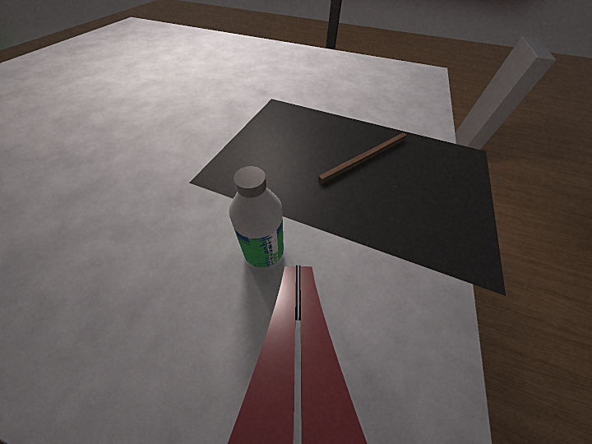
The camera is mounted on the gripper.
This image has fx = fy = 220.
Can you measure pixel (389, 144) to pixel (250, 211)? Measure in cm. 40.0
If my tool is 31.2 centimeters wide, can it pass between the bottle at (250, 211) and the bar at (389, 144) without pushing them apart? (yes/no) no
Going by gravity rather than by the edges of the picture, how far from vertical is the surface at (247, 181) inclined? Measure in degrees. 90
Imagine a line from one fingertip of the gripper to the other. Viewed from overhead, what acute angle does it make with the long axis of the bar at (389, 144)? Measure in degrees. 37
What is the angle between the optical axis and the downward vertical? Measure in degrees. 35
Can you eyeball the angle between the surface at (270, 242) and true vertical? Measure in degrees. 0
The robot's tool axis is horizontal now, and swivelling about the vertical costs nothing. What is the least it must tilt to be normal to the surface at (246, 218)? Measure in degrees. 28
